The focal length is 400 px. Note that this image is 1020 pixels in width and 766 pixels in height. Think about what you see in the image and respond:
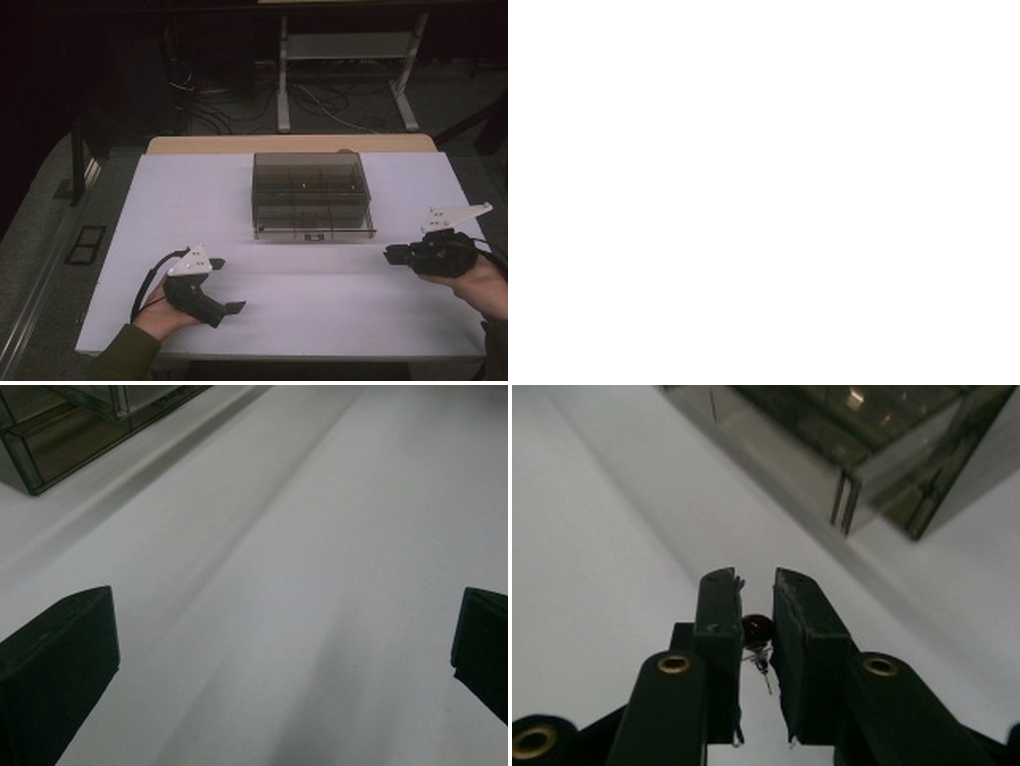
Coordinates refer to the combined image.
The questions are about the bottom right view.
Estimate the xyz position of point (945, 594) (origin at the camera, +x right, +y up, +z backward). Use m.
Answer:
(0.090, -0.009, -0.216)

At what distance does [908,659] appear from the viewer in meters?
0.199

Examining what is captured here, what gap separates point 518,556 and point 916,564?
22.5 cm

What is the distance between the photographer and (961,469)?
0.179 meters

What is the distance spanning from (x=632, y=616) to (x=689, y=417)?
6.02 inches

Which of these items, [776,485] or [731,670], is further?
[776,485]

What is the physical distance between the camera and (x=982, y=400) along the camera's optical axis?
150 millimetres

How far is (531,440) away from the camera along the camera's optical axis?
0.265 meters

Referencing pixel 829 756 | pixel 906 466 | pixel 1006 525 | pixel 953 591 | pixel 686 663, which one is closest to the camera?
pixel 686 663

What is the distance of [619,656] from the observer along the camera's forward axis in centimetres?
19.4

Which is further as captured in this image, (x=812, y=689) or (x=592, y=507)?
(x=592, y=507)

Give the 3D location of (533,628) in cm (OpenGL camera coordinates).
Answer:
(-12.4, -2.9, -19.9)

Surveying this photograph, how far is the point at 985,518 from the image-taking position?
0.786 ft

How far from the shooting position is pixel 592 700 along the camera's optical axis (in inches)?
7.19

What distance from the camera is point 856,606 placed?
0.211 m

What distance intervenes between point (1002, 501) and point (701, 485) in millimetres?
175

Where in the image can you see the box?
(877, 433)

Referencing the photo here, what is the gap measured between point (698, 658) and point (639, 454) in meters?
0.225
